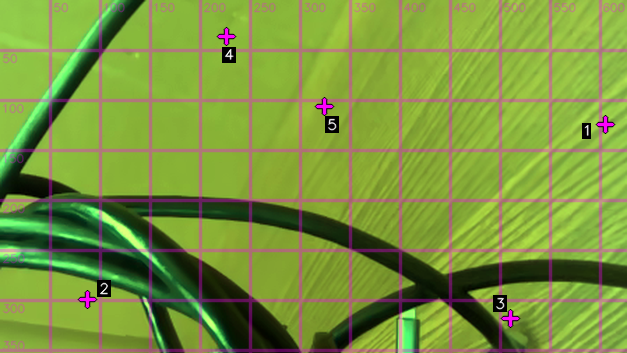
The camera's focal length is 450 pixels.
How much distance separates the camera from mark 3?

The picture puts mark 3 at a depth of 26.2 centimetres.

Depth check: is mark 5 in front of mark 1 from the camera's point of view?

no

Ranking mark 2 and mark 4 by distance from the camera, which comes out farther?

Ranking mark 2 and mark 4 by depth, the farther comes out as mark 2.

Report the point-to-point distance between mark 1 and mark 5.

A string stretched from mark 1 to mark 5 would measure 35.2 centimetres.

